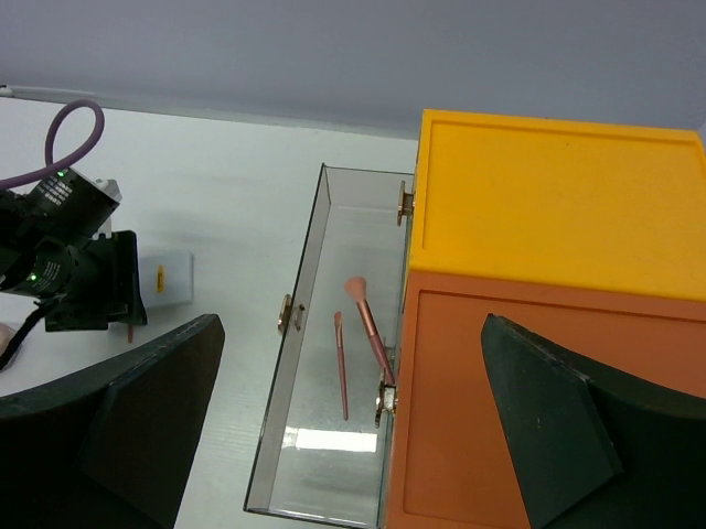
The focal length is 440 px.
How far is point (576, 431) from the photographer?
3.34 inches

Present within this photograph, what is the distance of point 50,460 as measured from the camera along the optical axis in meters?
0.066

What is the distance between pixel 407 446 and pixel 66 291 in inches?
13.73

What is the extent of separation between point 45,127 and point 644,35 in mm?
882

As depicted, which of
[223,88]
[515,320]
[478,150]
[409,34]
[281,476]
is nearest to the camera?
[515,320]

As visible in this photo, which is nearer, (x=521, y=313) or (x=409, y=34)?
(x=521, y=313)

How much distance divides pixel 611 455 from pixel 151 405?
9.3 centimetres

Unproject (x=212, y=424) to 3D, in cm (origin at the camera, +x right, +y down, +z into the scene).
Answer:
(-14.9, 17.8, 47.3)

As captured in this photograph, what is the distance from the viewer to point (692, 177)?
13.14 inches

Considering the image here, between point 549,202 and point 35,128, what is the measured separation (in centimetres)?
79.5

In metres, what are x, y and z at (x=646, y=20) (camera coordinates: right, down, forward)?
(0.346, -0.281, 0.499)

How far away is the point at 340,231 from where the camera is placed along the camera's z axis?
59.8cm

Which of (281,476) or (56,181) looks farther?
(281,476)

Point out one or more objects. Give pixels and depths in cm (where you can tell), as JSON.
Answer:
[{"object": "clear drawer", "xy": [337, 243]}, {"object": "box", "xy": [552, 187], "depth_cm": 33.5}, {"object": "brush", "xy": [372, 336], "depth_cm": 42.8}]

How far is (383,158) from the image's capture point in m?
0.667

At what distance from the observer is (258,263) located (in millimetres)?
575

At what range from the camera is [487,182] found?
33.9cm

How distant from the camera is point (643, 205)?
323mm
